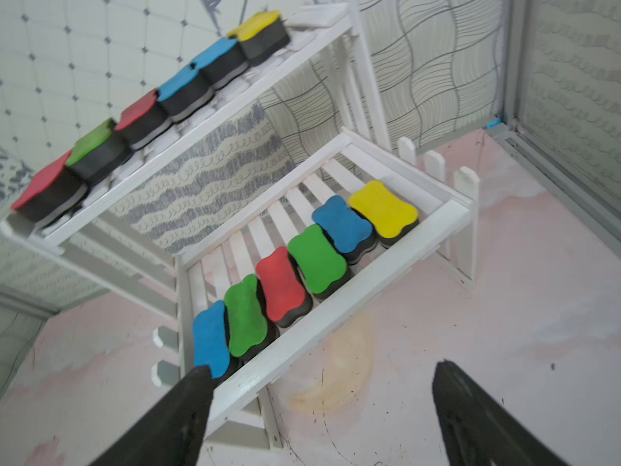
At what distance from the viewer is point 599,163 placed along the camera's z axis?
34.0cm

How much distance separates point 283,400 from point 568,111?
0.54m

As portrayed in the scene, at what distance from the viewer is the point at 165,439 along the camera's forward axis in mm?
71

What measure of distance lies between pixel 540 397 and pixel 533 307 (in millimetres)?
81

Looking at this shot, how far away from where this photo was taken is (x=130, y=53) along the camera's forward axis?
0.37m

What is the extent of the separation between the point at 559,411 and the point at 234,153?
52.4 cm

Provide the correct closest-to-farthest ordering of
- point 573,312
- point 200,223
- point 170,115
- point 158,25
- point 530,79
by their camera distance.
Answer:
point 170,115, point 573,312, point 158,25, point 530,79, point 200,223

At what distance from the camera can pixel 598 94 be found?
11.98 inches

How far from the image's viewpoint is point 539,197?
332 mm

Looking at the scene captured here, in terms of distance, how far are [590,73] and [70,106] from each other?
72.1 cm

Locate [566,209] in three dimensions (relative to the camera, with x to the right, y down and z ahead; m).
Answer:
(0.317, -0.028, 0.309)

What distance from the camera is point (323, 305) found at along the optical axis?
219mm

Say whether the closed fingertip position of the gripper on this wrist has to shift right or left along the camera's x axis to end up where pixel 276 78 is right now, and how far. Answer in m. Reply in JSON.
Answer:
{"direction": "left", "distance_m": 0.030}

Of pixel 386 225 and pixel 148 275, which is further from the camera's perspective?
pixel 148 275

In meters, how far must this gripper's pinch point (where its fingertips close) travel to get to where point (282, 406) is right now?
0.28

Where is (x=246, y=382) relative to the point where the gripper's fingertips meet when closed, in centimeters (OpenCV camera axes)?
(-5.4, 6.0, 11.3)

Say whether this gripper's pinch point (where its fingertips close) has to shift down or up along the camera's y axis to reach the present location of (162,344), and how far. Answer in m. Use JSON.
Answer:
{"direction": "down", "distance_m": 0.046}

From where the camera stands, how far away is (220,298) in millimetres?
297

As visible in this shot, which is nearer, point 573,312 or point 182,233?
point 573,312

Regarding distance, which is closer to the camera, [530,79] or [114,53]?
[114,53]

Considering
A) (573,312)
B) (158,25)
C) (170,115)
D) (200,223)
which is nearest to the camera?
(170,115)

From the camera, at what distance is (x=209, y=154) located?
48.2cm

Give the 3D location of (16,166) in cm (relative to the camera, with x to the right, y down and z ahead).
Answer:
(-50.8, -10.8, 46.8)

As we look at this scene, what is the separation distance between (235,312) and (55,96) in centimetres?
42.9

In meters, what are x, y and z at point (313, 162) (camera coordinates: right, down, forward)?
(0.004, -0.089, 0.354)

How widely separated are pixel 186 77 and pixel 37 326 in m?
0.91

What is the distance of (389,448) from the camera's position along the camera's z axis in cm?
26.0
